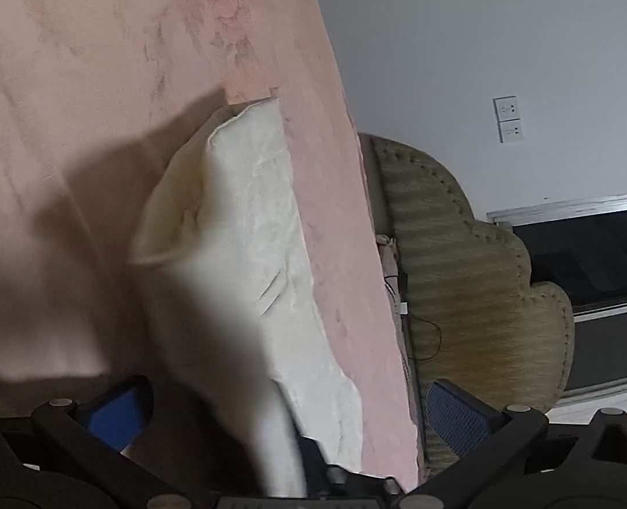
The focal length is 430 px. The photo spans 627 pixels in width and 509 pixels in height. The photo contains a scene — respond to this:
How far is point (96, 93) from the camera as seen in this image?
155mm

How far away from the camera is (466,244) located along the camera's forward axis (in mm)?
1676

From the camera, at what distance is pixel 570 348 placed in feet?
6.030

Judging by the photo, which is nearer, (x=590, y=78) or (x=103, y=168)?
(x=103, y=168)

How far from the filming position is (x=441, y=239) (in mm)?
1678

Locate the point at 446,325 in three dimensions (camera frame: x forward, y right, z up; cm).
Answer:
(184.3, 59.2, -30.7)

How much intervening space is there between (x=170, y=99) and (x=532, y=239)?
1.857 m

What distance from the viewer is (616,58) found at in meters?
1.317

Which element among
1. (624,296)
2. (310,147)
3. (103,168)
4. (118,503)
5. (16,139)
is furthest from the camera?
(624,296)

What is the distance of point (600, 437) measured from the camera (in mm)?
77

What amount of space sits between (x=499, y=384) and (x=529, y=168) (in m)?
1.074

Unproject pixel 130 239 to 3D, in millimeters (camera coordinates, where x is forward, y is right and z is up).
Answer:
(172, -77, 7)

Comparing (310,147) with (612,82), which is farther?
(612,82)

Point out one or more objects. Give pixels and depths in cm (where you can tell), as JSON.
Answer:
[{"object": "pink bed", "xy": [14, 95], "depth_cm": 11.4}, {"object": "dark window", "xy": [608, 285]}, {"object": "white pants", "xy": [245, 262]}, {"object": "tan padded headboard", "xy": [464, 297], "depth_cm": 177.4}]

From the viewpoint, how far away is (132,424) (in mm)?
115

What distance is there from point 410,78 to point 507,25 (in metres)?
0.453

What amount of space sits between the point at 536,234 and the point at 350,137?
138.3 centimetres

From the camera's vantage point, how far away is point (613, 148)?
1483mm
